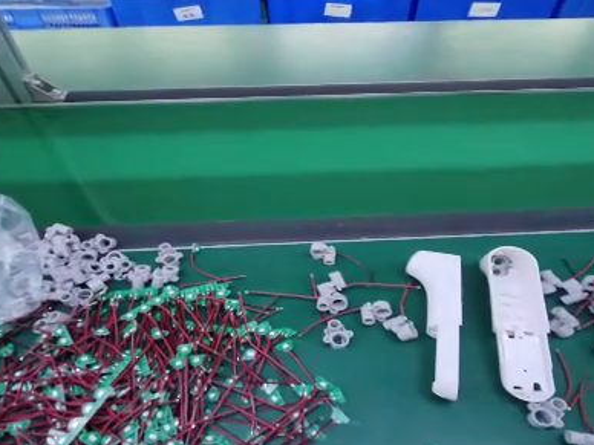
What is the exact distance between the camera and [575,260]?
408 mm

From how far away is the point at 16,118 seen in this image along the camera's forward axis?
678 millimetres

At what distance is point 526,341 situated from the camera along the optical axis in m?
0.33

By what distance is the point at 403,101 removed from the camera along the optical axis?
64.9 centimetres

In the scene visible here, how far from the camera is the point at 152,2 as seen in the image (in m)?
1.61

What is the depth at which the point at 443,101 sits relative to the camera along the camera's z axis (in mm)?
661

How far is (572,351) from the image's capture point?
0.34 meters

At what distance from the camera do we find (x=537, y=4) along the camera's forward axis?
5.690 feet

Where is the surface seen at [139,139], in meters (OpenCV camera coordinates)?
(-0.227, -0.159, 0.692)

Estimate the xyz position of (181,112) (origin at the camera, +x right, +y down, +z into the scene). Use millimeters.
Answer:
(-157, -200, 653)

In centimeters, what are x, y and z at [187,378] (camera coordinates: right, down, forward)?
(-7.1, 13.4, 31.6)

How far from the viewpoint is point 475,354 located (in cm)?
33.7
